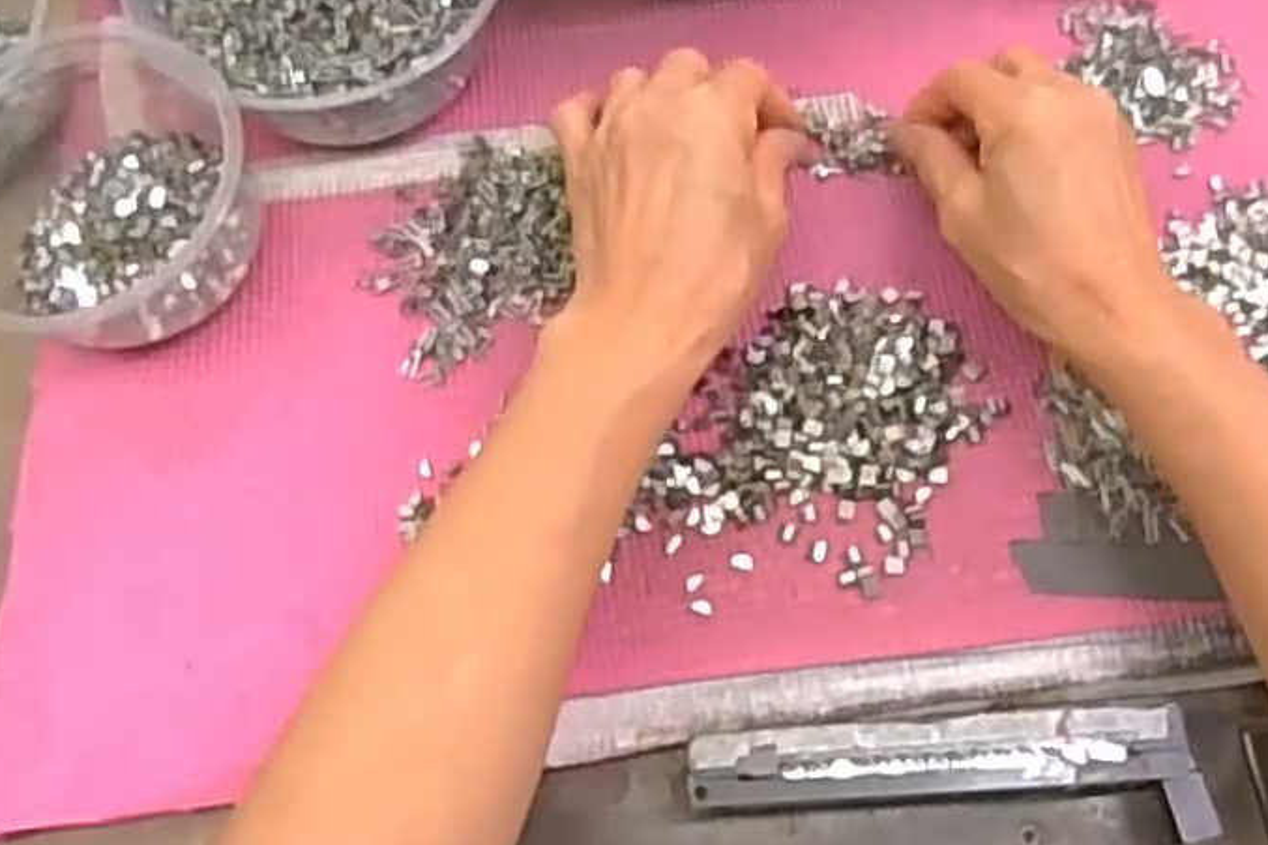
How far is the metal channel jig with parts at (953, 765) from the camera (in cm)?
36.9
